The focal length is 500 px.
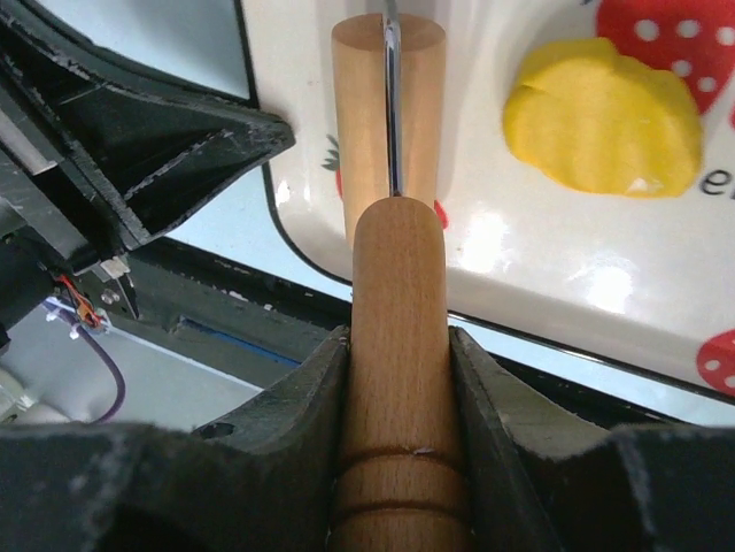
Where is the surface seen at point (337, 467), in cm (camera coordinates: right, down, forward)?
(-0.6, 4.1, 10.5)

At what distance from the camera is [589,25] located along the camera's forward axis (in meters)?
0.162

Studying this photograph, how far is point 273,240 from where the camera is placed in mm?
313

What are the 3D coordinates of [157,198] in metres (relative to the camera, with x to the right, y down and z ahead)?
(-0.087, -0.032, 0.213)

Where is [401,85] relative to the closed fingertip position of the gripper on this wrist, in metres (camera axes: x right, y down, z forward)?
(0.001, -0.081, 0.014)

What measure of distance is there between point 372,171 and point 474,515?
129mm

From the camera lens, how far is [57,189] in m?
0.180

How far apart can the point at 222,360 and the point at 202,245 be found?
0.443ft

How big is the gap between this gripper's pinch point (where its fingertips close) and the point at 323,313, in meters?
0.208

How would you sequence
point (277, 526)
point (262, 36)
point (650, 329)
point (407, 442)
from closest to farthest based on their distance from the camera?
point (277, 526)
point (407, 442)
point (262, 36)
point (650, 329)

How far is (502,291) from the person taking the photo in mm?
258

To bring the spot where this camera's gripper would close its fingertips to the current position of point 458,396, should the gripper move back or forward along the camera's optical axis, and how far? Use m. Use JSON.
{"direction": "back", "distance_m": 0.039}

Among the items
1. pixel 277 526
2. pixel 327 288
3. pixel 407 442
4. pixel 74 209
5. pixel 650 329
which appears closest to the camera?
pixel 277 526

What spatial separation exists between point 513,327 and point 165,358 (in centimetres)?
35.8

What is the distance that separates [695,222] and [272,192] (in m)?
0.195

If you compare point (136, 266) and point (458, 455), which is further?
point (136, 266)

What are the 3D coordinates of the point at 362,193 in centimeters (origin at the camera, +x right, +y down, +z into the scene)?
(-0.2, -3.3, 19.9)

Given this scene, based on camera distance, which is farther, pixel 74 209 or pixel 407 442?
pixel 74 209

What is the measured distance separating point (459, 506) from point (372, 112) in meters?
0.129

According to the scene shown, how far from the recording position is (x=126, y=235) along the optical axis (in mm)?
205

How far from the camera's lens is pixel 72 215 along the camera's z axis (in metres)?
0.184

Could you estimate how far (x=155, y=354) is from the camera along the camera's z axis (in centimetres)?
49.5

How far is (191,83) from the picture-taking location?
21.6 centimetres

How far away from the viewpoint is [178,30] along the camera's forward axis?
0.775 ft

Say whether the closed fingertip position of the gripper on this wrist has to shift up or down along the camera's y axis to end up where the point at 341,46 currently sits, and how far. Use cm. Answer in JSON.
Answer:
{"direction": "up", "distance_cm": 9.3}

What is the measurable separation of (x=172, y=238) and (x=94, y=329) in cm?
22.1

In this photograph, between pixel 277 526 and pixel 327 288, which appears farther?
pixel 327 288
